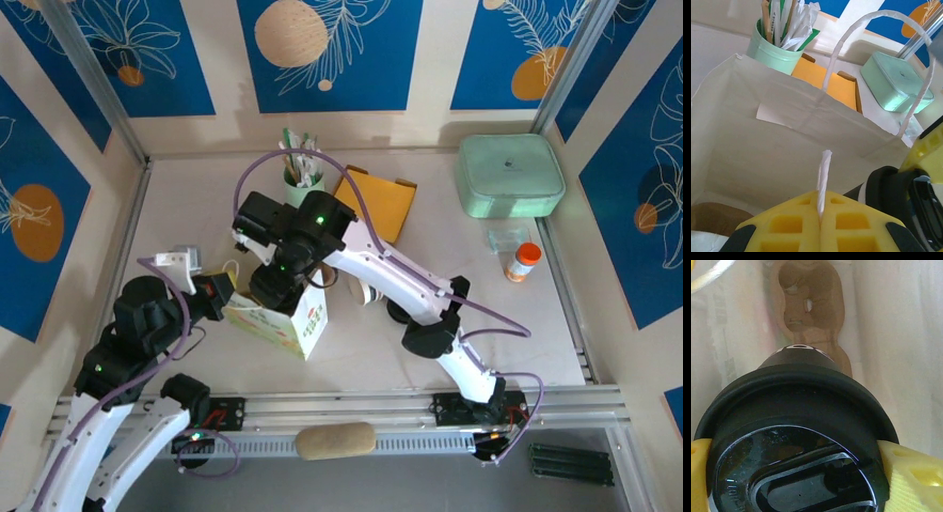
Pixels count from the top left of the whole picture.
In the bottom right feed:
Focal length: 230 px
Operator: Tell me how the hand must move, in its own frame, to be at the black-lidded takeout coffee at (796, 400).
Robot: 0.0 centimetres right, 2.7 centimetres up and 0.2 centimetres back, gripper frame.
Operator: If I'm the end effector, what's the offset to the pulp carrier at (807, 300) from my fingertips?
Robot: The fingertips need to go 1.7 centimetres right, 1.6 centimetres up and 25.6 centimetres forward.
